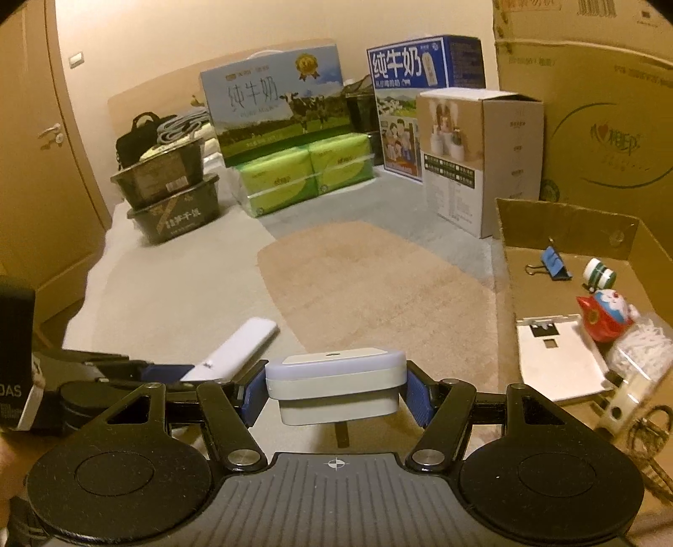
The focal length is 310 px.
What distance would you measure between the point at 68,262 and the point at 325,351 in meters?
1.890

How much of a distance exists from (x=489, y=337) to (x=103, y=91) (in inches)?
73.85

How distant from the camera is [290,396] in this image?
0.368ft

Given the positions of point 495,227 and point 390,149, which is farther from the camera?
point 390,149

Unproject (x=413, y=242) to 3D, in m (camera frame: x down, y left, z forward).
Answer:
(-0.063, -0.102, 0.394)

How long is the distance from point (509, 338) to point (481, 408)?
129mm

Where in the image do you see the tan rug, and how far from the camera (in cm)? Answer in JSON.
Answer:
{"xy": [379, 290], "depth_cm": 32.9}

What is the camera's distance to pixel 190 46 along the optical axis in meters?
1.148

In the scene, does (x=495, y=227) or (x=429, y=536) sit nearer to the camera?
(x=429, y=536)

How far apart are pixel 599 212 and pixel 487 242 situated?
0.521ft

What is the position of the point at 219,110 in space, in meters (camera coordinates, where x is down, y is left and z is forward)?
(-0.326, 0.207, 0.475)

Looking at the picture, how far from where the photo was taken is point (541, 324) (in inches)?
9.45

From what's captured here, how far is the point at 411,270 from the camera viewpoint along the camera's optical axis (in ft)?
1.144

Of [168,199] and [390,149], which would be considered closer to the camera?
[168,199]

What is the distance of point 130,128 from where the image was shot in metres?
1.183

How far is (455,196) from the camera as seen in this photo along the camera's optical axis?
389mm

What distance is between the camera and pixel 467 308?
284 millimetres

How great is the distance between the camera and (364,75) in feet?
4.654
